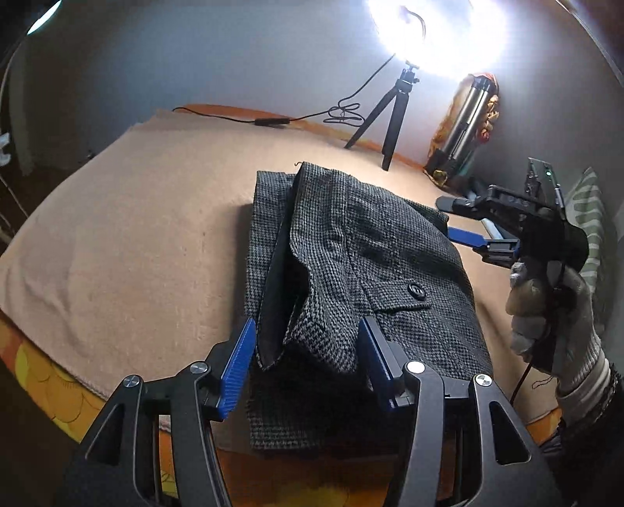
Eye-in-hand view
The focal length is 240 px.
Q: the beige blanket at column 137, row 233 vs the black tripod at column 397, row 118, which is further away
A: the black tripod
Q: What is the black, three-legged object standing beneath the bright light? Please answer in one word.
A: Tripod
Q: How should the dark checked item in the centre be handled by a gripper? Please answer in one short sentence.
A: Grasp the fabric gently along a folded edge, avoiding the button.
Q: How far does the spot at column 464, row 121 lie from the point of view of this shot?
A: 382mm
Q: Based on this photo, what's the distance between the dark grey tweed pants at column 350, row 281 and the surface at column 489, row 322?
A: 248mm
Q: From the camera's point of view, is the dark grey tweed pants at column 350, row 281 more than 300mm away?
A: no
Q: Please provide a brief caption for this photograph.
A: Grippers around a folded tweed garment
